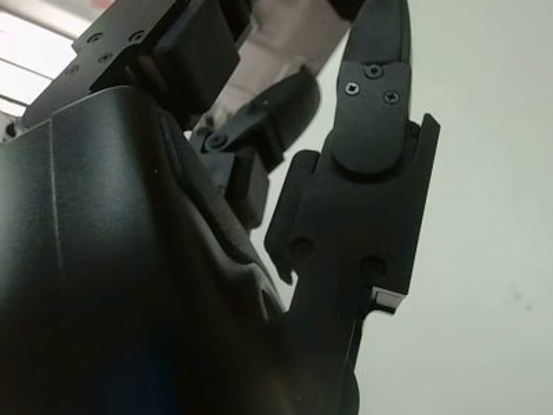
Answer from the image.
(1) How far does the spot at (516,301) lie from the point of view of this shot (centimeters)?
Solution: Around 25.1 centimeters.
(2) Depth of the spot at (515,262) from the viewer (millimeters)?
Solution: Its depth is about 257 millimeters.
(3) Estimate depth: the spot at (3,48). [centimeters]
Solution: It's about 253.7 centimeters away.
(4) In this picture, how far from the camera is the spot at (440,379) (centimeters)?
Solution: I'd say 28.4 centimeters.
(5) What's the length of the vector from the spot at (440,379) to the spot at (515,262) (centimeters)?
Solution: It's about 9.7 centimeters.
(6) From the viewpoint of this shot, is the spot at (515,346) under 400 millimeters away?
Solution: Yes.
